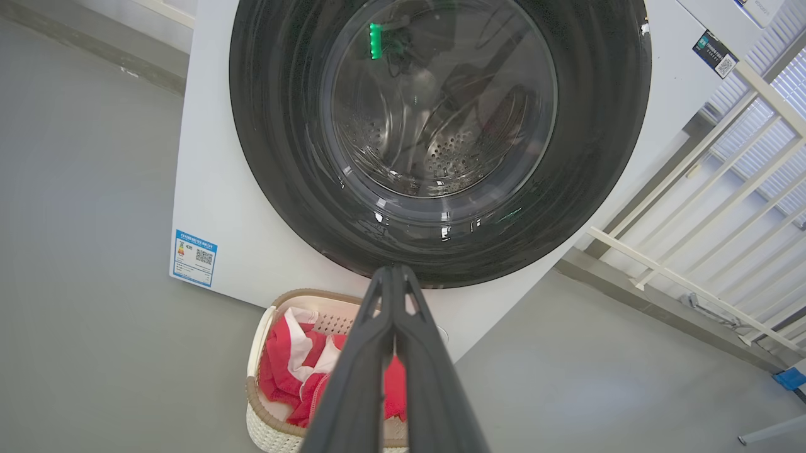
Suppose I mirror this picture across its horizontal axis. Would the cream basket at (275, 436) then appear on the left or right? Left
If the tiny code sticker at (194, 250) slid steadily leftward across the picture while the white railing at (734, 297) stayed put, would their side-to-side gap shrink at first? No
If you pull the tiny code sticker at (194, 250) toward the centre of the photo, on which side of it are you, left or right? Right
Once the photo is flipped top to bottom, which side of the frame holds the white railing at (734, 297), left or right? Right
